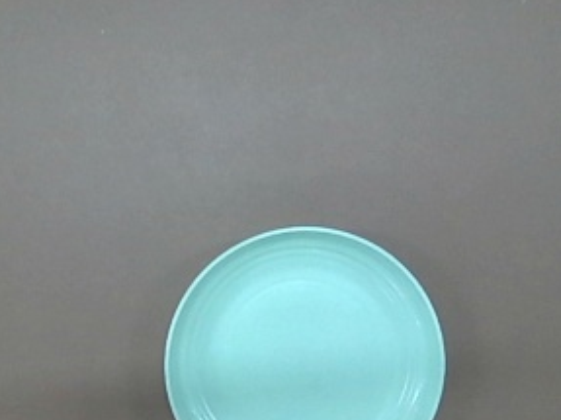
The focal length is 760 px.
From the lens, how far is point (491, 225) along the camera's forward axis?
0.566 metres

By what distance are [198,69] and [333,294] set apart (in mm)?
189

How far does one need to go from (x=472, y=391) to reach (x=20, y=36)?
420 millimetres

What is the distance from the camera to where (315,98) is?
0.558 metres

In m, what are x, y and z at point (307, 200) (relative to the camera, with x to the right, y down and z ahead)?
(0.019, -0.006, 0.557)

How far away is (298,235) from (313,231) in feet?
0.039

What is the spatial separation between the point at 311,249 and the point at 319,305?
42 mm

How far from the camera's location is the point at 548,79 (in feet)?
1.866

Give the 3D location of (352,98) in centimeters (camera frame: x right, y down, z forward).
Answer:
(5.1, -7.9, 56.0)

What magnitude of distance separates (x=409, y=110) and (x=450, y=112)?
0.030 meters

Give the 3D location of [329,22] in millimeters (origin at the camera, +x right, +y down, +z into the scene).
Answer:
(34, -133, 559)

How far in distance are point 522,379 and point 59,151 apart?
38.0 cm

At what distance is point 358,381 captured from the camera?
1.810 ft

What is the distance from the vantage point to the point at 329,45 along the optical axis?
0.559 metres

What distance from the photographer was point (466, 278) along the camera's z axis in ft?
1.851

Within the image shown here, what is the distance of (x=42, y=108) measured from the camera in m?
0.545

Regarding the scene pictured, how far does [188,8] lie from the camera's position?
55.3 cm

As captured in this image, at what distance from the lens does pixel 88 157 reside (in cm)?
54.7
